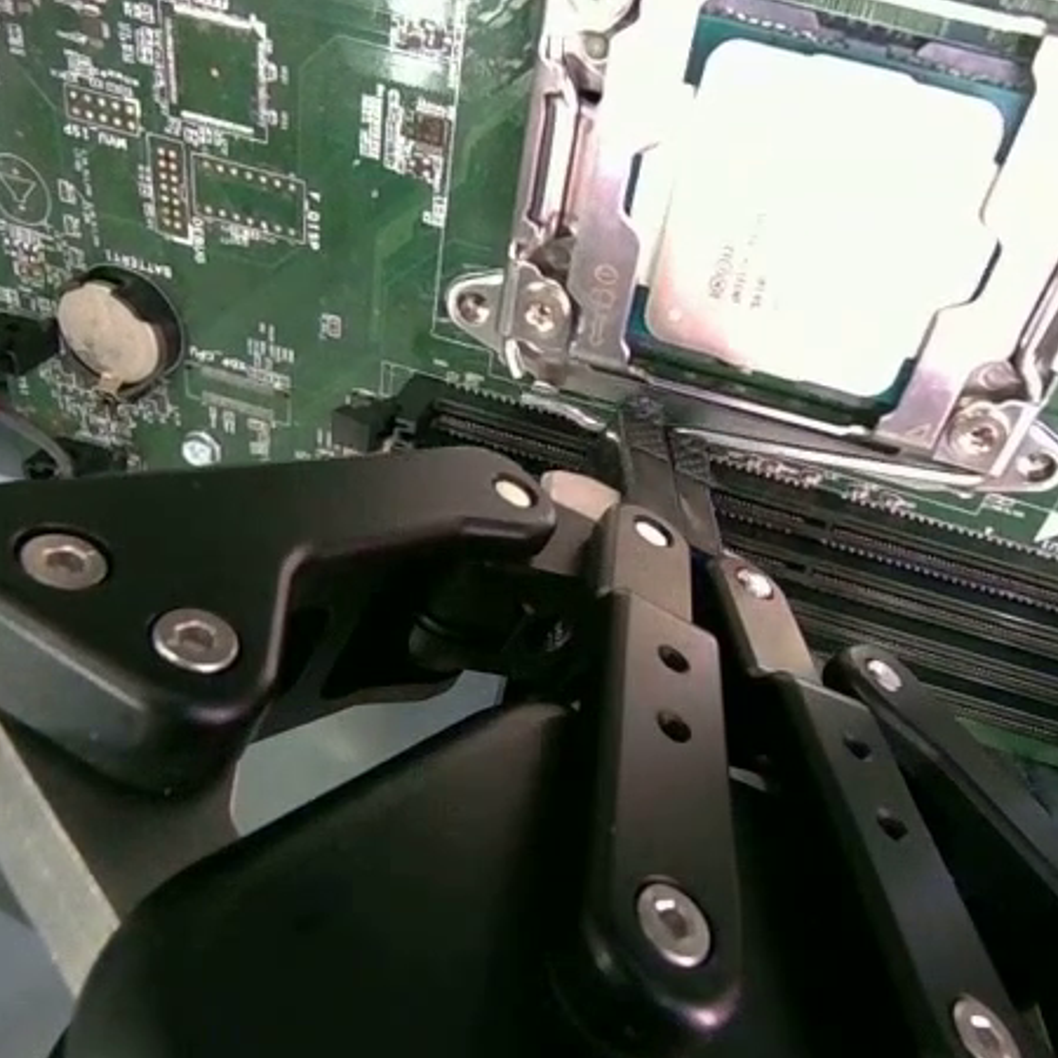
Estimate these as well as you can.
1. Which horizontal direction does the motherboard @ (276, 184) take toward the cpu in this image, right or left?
Right
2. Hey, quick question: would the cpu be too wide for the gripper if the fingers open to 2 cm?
Yes
